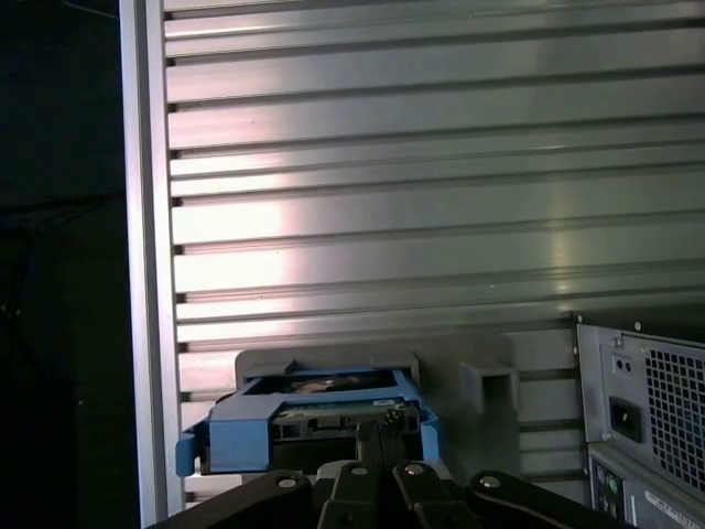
Of the disk near <313, 424> and the surface at <548, 460>, the more distant from the viewpoint is the surface at <548, 460>.
Between the surface at <75, 266> and the surface at <351, 250>, the greater distance from the camera belongs to the surface at <75, 266>.
From the look of it, the surface at <494, 393> is 32.6 cm from the camera.
The camera is separated from the surface at <389, 165> by 35.4 cm.
The image puts the surface at <403, 408> at a depth of 20.4 cm.
